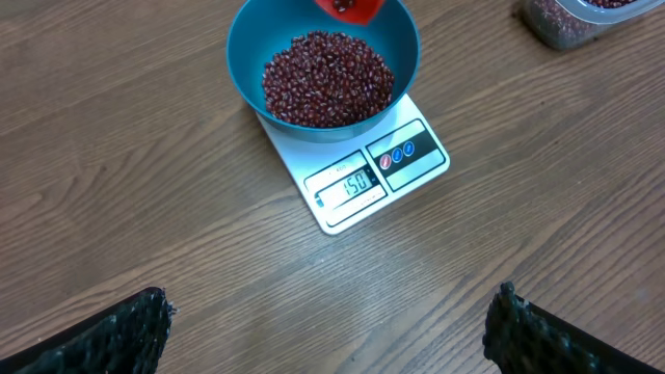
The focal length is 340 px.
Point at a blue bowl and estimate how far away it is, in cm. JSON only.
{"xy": [271, 21], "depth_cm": 33.5}
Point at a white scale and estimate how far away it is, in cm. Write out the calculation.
Position in the image: (356, 172)
Edge pixels: (293, 179), (416, 108)
Apparent span = √((416 - 293)² + (179 - 108)²) = 142 px
Real span ≈ 15.1 cm
Distance from the camera = focal length × real span / apparent span = 340 × 15.1 / 142 = 36.2 cm
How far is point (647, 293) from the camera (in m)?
0.327
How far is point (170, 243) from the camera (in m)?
0.340
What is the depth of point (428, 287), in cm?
32.8
